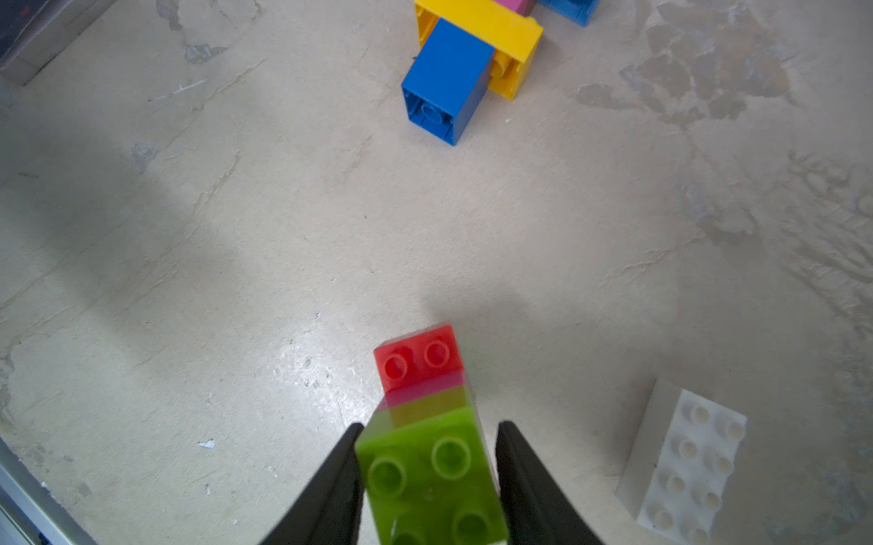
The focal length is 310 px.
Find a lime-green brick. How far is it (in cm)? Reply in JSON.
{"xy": [425, 471], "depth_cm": 7.6}
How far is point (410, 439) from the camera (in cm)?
7.7
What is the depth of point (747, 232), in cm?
16.9
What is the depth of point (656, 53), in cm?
17.8
